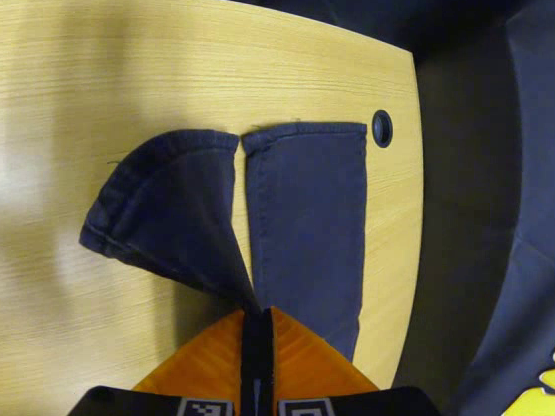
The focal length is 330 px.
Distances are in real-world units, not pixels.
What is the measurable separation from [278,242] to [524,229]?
0.36 meters

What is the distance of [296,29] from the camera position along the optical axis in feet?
0.94

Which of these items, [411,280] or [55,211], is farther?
[411,280]

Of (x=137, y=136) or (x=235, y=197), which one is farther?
(x=235, y=197)

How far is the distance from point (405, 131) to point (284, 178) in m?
0.28

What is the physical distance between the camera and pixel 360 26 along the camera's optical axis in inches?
21.45

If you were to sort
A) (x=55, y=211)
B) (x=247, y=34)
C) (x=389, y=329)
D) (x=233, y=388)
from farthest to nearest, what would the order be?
(x=389, y=329), (x=247, y=34), (x=55, y=211), (x=233, y=388)

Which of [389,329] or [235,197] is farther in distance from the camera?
[389,329]

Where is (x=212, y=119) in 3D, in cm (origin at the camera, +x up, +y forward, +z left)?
(8.2, 24.8, 5.3)

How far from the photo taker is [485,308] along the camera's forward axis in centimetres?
43.8

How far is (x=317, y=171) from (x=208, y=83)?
0.494 feet

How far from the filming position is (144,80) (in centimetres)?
20.4

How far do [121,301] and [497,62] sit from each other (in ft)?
1.86

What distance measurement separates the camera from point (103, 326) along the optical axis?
212mm

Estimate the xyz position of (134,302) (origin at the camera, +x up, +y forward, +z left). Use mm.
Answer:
(-89, 228, 113)

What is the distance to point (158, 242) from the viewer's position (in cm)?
21.4

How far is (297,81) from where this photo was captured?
0.30 meters

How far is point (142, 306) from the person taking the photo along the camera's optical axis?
0.765 ft

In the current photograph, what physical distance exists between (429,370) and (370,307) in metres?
0.29

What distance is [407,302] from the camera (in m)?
0.58

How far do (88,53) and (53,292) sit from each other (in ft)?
0.65

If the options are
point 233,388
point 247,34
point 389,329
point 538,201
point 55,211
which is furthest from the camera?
point 389,329

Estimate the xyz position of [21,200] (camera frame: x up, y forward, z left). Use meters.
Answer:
(0.002, 0.162, 0.169)
